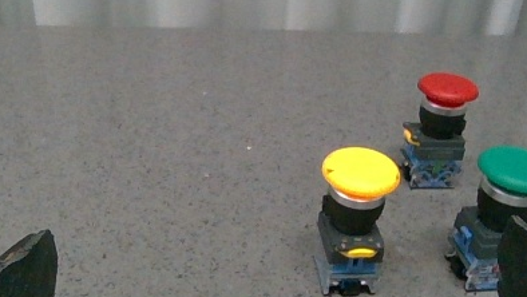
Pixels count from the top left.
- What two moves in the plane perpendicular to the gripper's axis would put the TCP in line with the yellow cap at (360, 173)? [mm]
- Right 62 millimeters, down 82 millimeters
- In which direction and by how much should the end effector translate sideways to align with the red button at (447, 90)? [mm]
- Right 141 millimeters
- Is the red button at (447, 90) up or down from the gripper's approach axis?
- Down
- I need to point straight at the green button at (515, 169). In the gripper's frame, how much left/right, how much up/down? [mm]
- Right 142 millimeters, down 82 millimeters
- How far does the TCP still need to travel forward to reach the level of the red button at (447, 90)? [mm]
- Roughly 236 millimeters
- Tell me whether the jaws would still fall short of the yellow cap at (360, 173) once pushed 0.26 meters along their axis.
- No
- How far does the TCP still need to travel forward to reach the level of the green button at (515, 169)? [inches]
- Roughly 5.8 inches
